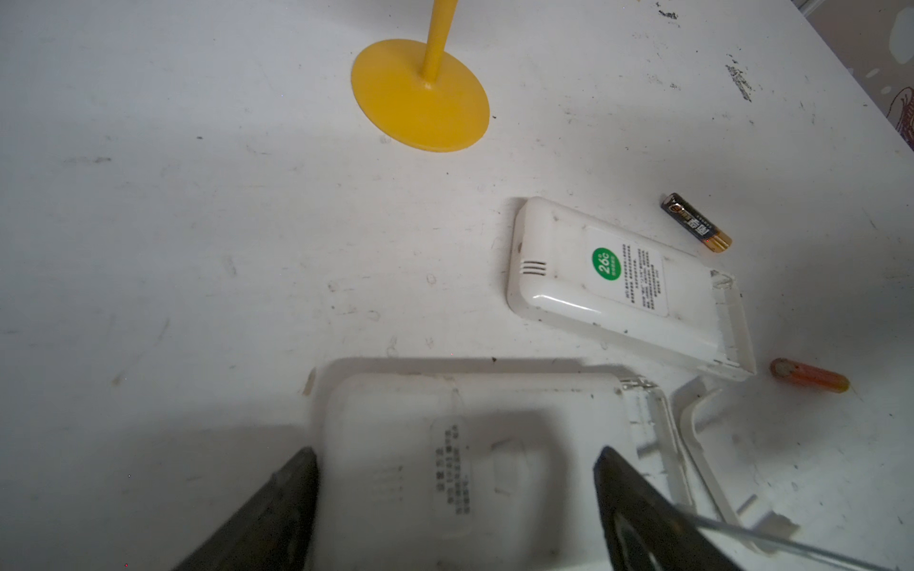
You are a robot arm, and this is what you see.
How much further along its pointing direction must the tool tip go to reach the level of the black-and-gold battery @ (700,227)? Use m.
0.12

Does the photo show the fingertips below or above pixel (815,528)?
above

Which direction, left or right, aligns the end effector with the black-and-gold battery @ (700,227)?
right

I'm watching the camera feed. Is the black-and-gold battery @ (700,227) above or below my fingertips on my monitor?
above

